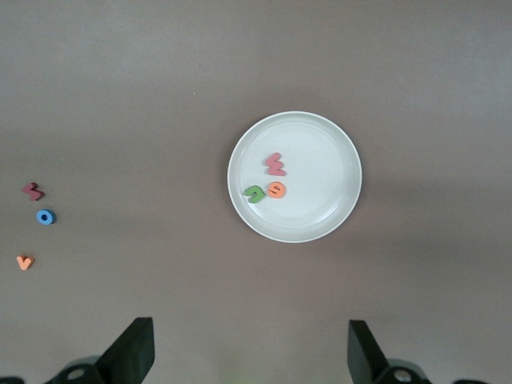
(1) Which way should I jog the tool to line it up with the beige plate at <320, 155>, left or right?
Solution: right
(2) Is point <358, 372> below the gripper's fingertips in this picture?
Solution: yes
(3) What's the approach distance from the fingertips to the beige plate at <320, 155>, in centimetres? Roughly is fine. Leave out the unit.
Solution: 35
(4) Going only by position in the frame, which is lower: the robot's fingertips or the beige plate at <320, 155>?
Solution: the robot's fingertips
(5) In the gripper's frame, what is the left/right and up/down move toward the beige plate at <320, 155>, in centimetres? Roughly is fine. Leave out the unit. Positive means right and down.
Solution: (8, -10)
